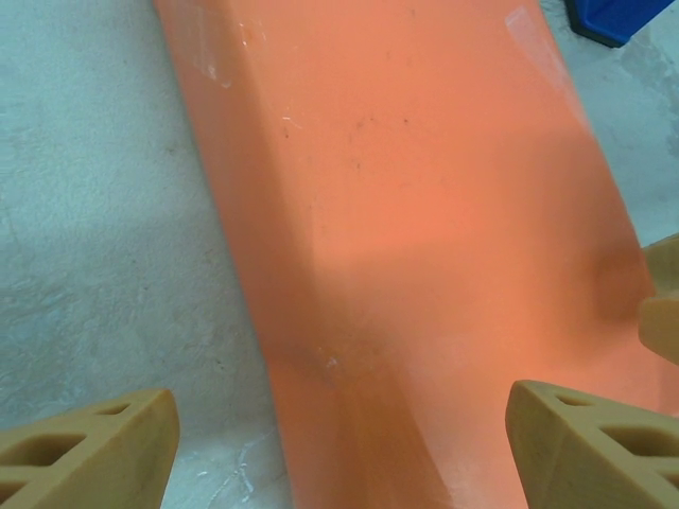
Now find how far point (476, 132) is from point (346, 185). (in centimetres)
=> approximately 6 centimetres
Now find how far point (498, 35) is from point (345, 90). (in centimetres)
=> approximately 8 centimetres
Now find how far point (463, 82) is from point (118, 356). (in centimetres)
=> approximately 15 centimetres
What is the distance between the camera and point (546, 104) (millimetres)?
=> approximately 161 millimetres
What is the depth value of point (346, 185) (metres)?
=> approximately 0.11 metres
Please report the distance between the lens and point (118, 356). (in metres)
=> approximately 0.14 metres
